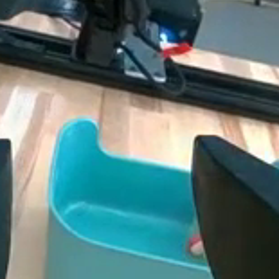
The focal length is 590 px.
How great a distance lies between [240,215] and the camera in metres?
0.096

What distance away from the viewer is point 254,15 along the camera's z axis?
12.183 ft

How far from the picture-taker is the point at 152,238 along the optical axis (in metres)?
0.481

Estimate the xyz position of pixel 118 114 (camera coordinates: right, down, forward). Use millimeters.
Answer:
(-25, -28, 640)

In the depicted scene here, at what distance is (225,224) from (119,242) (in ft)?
1.222

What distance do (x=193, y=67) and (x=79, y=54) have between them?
161mm

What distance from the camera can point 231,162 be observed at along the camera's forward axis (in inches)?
4.00

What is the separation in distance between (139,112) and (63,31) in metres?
0.204

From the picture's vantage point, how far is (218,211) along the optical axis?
0.106 meters

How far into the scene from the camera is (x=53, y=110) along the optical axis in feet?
2.011

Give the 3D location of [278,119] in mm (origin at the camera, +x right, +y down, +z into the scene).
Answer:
(158, -25, 710)

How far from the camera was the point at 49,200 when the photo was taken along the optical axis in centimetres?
36.6

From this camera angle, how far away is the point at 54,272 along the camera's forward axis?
1.249 ft

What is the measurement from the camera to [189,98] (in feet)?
2.291

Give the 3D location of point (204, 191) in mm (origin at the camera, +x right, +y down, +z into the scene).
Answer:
(12, 9, 114)
